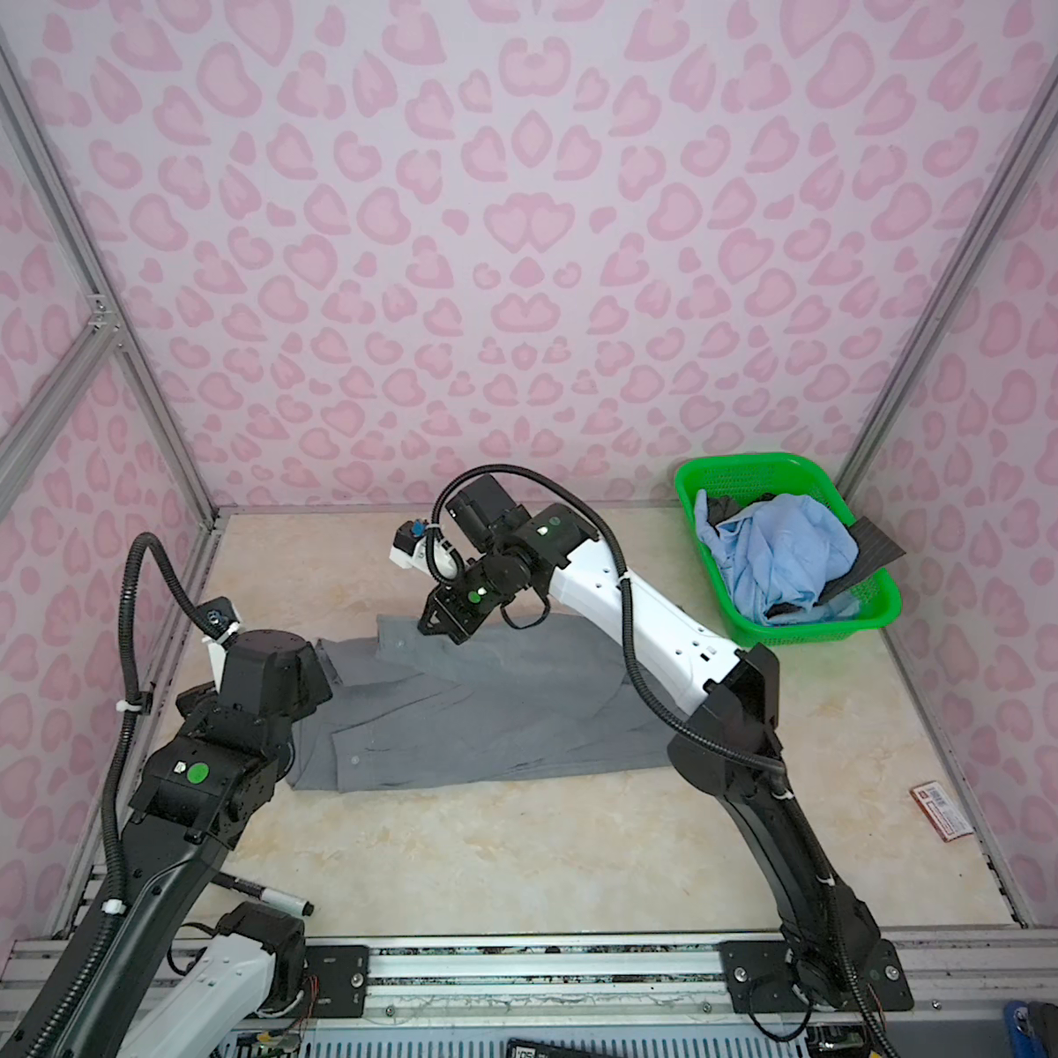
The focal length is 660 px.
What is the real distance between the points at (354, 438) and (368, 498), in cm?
14.2
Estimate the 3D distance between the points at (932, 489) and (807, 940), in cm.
71.2
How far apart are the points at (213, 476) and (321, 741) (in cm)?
56.2
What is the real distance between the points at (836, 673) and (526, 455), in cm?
61.2
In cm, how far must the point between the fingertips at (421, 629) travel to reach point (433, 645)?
3.5
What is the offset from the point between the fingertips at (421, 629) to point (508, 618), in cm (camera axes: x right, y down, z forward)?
10.8, -2.0, -7.5
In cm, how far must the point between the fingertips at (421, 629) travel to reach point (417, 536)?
13.8
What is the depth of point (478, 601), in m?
0.748
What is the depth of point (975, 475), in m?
0.932
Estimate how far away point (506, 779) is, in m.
0.897
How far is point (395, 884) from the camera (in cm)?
82.3
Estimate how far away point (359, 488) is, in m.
1.231
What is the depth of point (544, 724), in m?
0.936
